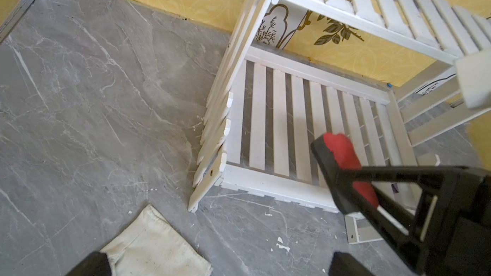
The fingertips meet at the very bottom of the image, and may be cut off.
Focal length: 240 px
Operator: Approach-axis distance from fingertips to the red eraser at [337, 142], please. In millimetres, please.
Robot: 137
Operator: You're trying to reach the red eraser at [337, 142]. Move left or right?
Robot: right
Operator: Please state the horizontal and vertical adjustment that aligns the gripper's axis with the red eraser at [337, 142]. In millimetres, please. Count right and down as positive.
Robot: 118, 23
